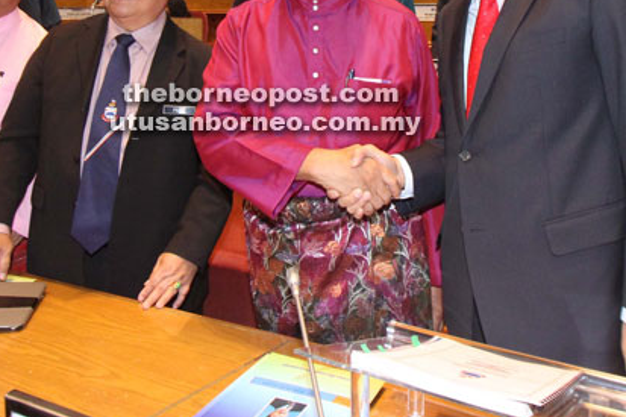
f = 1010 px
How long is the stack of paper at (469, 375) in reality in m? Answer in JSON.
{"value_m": 0.27}
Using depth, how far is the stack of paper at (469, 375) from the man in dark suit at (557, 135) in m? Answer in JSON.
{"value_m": 0.57}
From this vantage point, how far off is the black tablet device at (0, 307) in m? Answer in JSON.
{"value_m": 1.92}
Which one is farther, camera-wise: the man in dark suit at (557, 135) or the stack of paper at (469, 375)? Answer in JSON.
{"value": "man in dark suit"}
